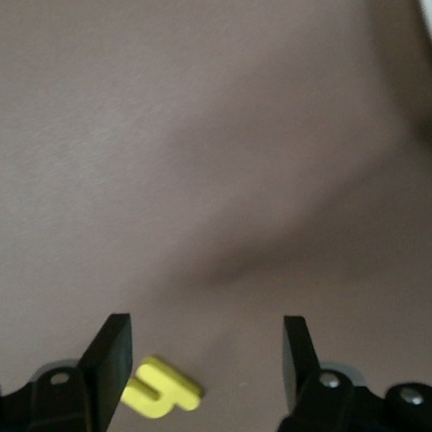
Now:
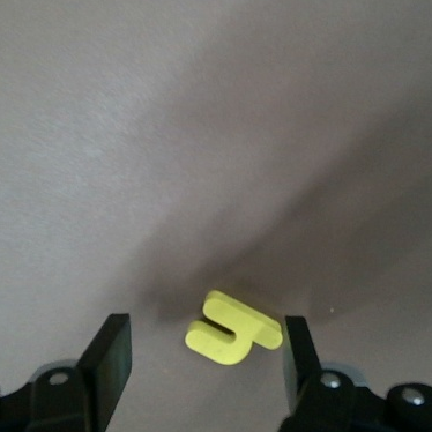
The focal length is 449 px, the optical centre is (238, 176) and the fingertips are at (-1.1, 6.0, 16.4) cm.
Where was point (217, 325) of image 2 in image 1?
[147, 385]
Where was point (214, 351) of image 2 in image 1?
[142, 406]
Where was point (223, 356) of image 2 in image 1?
[149, 411]
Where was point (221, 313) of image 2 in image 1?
[151, 376]
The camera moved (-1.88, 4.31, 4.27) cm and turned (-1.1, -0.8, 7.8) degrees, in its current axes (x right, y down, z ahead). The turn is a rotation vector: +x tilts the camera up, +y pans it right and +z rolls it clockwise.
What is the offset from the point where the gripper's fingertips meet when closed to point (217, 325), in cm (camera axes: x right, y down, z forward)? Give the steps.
In image 1: (147, 385)
Lens distortion: small
Corrected for the turn = (147, 385) rotated by (1.1, 0.8, -7.8) degrees = (183, 384)
Disparity in y = 384 − 325 = 59 px
Pixels from centre = 384 − 176 = 208 px
Depth = (focal length × move down − pixels from centre × move ahead) / disparity = (449 × 4.31 − 208 × 4.27) / 59 = (1935.19 − 888.16) / 59 = 1047.03 / 59 = 17.7 cm
Right of the camera = (x − centre x) × depth / focal length = (217 − 238) × 17.7 / 449 = -0.8 cm
Down from the camera = (y − centre y) × depth / focal length = (325 − 176) × 17.7 / 449 = 5.9 cm
From the fingertips = (right, down, depth) − fingertips = (-0.8, 5.9, 17.7) − (-1.1, 6.0, 16.4) = (0.3, -0.1, 1.3) cm
If I closed now, would that point be between the fingertips? maybe
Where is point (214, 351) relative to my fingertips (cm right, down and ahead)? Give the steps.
In image 1: (142, 406)
Lens distortion: small
Corrected for the turn = (142, 406) rotated by (1.1, 0.8, -7.8) degrees = (181, 405)
Disparity in y = 405 − 351 = 54 px
Pixels from centre = 405 − 176 = 229 px
Depth = (focal length × move down − pixels from centre × move ahead) / disparity = (449 × 4.31 − 229 × 4.27) / 54 = (1935.19 − 977.83) / 54 = 957.36 / 54 = 17.7 cm
Right of the camera = (x − centre x) × depth / focal length = (214 − 238) × 17.7 / 449 = -0.9 cm
Down from the camera = (y − centre y) × depth / focal length = (351 − 176) × 17.7 / 449 = 6.9 cm
From the fingertips = (right, down, depth) − fingertips = (-0.9, 6.9, 17.7) − (-1.1, 6.0, 16.4) = (0.2, 0.9, 1.3) cm
If I closed now, would that point be between the fingertips? maybe
